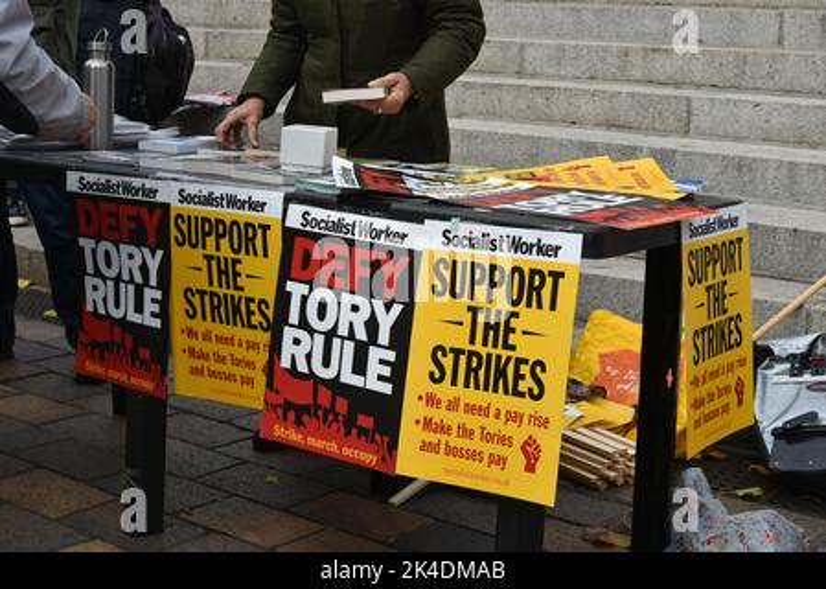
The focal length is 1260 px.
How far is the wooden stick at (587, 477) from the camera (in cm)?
404.3
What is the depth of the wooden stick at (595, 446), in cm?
410.0
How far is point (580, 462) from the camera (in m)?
4.059
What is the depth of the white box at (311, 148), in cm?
336.3
